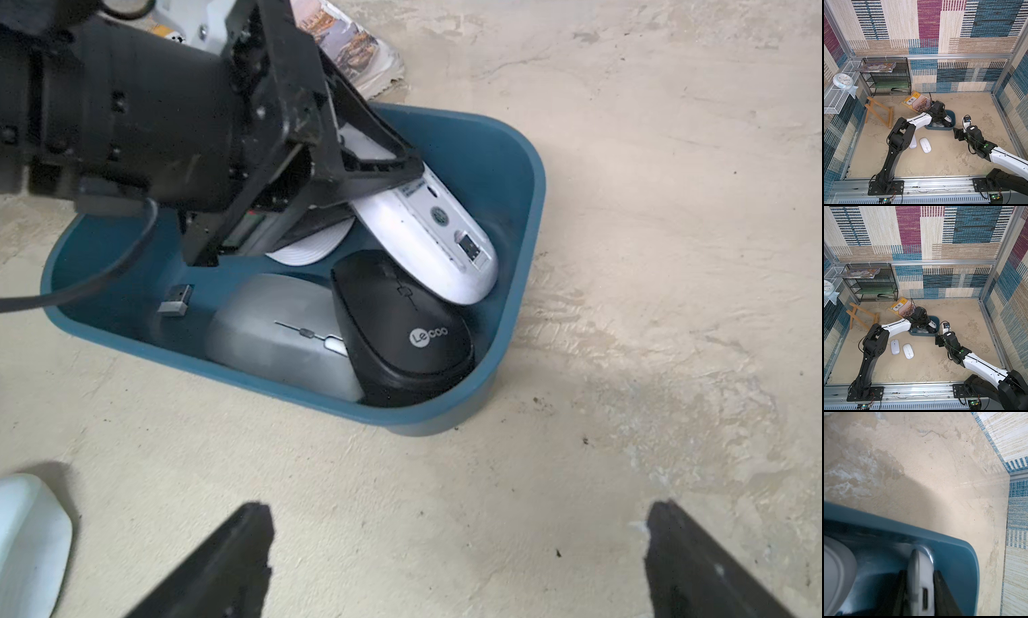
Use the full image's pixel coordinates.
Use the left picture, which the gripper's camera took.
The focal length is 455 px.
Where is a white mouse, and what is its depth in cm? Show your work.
Position in the image: (433, 239)
Endpoints: (400, 265), (465, 208)
Apparent size = √((465 − 400)² + (265 − 208)²) = 86 px
Real size ≈ 4.8 cm
Depth = focal length × real size / apparent size = 455 × 4.8 / 86 = 25.4 cm
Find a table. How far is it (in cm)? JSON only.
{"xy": [729, 292], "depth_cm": 25.4}
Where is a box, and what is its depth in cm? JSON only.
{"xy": [511, 202], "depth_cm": 26.9}
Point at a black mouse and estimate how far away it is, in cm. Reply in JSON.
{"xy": [400, 330], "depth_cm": 22.4}
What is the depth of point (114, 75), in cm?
15.0
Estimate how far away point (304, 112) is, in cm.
17.0
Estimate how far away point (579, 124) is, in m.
0.338
